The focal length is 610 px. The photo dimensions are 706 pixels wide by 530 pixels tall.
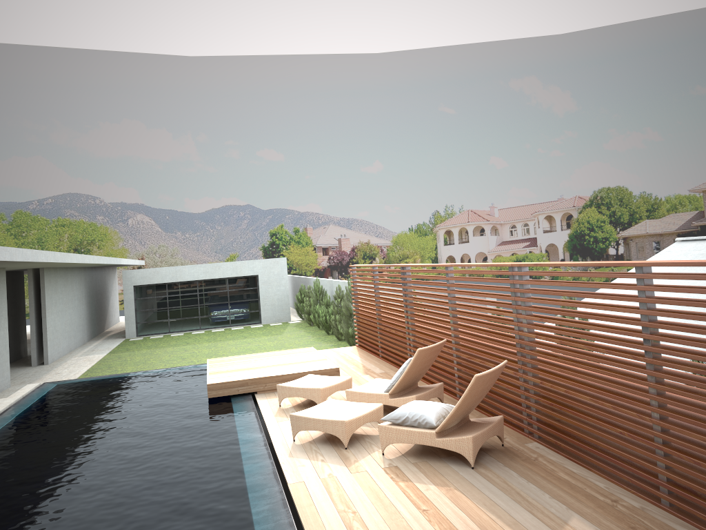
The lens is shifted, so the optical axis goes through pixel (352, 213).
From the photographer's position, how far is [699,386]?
389 centimetres

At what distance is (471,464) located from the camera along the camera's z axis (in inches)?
215

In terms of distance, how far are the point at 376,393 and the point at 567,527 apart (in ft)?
11.1

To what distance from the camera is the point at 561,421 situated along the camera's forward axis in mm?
5597

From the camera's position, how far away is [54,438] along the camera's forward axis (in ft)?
24.8

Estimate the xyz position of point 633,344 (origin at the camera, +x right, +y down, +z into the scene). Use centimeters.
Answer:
(206, 96, 447)

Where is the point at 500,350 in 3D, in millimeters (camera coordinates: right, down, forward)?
(1592, 1481, 6588)

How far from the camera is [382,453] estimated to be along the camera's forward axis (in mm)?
5915

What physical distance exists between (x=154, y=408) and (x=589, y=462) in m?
6.08

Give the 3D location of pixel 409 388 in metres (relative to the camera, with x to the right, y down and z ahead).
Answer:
(0.71, 2.17, 7.60)

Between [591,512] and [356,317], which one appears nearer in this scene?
[591,512]

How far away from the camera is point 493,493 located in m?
4.80

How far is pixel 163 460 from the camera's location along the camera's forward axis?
6.33 metres

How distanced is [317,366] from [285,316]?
1710 centimetres

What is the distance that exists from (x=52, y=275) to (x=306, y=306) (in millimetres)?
9072

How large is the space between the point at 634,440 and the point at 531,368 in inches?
53.6

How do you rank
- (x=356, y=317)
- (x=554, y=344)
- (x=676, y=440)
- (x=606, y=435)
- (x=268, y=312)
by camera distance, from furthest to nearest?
(x=268, y=312)
(x=356, y=317)
(x=554, y=344)
(x=606, y=435)
(x=676, y=440)

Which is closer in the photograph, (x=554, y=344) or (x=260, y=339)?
(x=554, y=344)

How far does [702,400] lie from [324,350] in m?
9.54

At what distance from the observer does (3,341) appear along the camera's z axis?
14.8 metres

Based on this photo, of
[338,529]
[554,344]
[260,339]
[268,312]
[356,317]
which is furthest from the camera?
[268,312]

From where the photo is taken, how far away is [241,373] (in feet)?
31.5

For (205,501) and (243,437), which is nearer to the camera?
(205,501)
